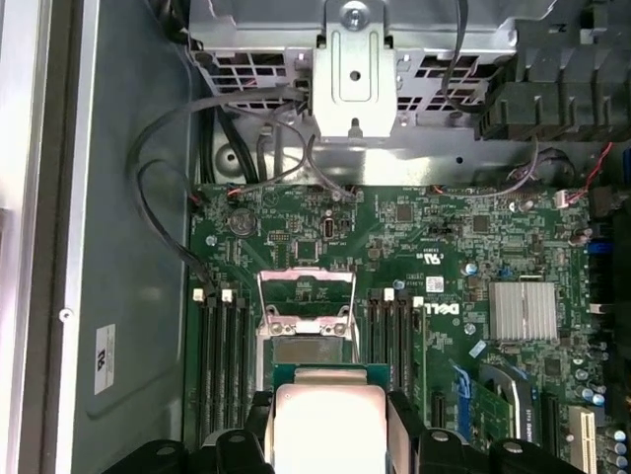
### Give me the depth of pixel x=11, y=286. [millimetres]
Approximately 317 millimeters

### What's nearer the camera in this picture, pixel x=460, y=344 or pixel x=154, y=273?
Pixel x=154, y=273

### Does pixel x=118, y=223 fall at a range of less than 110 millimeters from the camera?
No

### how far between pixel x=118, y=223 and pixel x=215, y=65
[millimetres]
Approximately 119 millimeters

